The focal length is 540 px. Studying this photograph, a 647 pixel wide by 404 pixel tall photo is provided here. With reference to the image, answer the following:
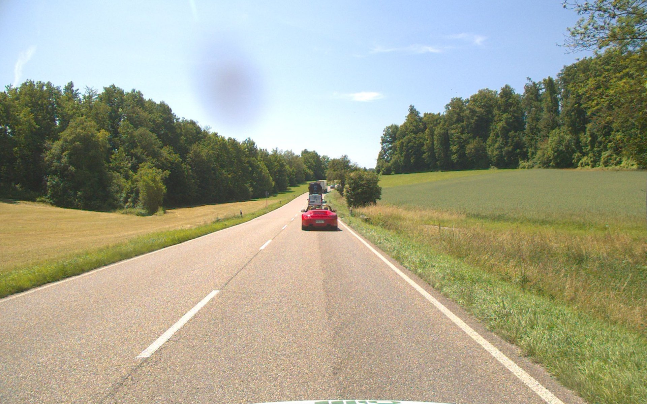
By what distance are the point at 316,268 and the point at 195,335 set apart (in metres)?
6.37

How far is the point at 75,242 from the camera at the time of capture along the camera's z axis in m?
27.7

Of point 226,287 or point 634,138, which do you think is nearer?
point 226,287

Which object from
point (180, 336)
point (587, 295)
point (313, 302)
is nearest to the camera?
point (180, 336)

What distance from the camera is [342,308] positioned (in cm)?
797

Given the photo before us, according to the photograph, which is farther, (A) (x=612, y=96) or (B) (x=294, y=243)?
(A) (x=612, y=96)

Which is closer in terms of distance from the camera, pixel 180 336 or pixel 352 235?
pixel 180 336

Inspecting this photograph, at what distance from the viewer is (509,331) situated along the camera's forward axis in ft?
20.6

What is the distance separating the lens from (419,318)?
7254 millimetres

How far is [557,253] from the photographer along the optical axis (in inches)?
832

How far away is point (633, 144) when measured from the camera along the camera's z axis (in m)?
22.0

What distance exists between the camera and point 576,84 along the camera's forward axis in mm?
25373

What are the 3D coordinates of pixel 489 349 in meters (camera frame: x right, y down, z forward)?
(1.68, 1.51, 5.70)

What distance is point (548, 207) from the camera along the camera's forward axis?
51.2m

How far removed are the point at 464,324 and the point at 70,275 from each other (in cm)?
918

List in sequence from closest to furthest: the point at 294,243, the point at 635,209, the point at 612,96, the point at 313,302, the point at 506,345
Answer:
the point at 506,345, the point at 313,302, the point at 294,243, the point at 612,96, the point at 635,209

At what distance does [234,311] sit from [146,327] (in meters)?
1.31

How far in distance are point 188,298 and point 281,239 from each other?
13.4 metres

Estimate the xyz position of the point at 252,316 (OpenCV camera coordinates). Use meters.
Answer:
(-1.03, 1.53, 7.42)

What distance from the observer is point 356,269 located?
12523mm

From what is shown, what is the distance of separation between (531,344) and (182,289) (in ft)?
21.1

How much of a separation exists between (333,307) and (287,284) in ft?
7.63

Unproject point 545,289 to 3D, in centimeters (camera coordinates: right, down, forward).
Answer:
(515, 205, 1293)
